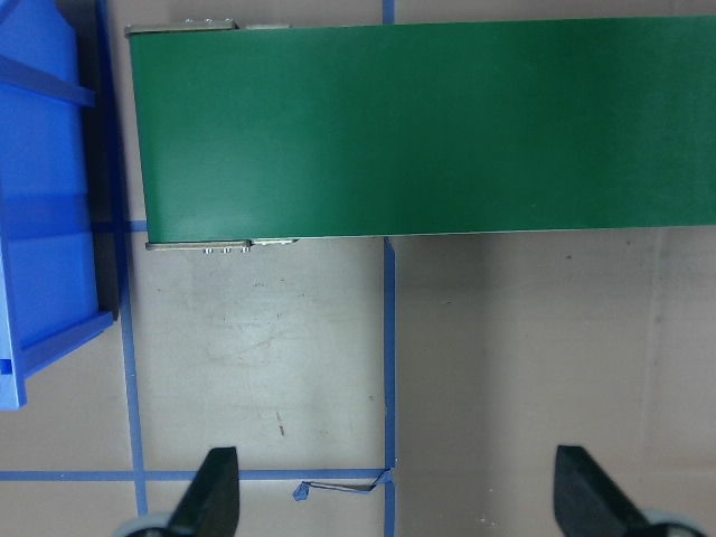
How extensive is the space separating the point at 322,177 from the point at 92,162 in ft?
0.711

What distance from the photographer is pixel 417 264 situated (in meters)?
0.464

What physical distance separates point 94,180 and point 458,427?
1.301ft

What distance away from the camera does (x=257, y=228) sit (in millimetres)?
389

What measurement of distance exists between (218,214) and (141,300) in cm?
14.1

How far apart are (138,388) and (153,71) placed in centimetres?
28.2

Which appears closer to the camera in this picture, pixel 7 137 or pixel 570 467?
pixel 570 467

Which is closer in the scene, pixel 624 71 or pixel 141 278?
pixel 624 71

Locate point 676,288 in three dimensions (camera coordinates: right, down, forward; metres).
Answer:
(0.284, 0.016, 0.467)

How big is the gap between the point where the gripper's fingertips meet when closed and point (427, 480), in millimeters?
368

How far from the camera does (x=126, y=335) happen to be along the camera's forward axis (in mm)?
474

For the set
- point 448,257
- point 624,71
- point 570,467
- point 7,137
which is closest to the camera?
point 570,467

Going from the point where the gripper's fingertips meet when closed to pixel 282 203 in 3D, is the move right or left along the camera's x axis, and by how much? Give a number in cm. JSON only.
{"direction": "left", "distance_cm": 7.1}

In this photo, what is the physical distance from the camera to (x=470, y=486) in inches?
19.55

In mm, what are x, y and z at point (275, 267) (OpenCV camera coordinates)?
(-76, -2, 464)

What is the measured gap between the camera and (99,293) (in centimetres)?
46.7

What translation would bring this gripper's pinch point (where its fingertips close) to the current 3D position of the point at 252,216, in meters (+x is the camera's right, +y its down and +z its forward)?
(-0.094, -0.098, 0.228)

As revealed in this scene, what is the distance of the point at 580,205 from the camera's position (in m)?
0.386

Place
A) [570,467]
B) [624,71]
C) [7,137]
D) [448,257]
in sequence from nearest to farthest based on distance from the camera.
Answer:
[570,467], [7,137], [624,71], [448,257]

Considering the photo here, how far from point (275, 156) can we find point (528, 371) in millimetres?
297

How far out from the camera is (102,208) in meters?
0.456

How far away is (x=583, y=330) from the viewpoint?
1.552 feet

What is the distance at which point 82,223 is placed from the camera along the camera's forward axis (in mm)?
440

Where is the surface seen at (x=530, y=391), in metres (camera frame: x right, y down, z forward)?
(0.158, 0.112, 0.482)

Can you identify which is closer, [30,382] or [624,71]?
[624,71]

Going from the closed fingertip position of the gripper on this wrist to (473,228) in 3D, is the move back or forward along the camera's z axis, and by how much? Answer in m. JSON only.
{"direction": "forward", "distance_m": 0.227}

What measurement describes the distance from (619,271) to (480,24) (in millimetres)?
248
